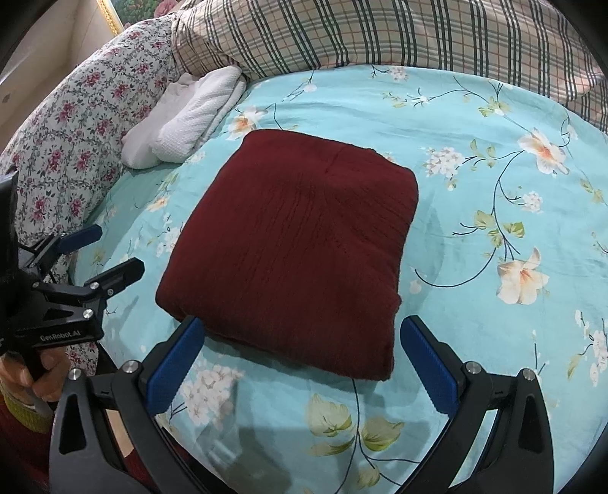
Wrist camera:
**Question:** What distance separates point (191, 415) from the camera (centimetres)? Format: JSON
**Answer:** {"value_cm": 17.6}

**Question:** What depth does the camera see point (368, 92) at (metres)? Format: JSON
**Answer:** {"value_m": 0.360}

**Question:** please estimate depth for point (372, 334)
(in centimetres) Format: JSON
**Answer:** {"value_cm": 14.3}

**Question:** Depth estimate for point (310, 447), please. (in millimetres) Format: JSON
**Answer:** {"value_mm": 143}

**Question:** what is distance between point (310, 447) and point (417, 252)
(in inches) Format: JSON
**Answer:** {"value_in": 8.2}

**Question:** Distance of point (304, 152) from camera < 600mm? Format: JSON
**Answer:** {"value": true}

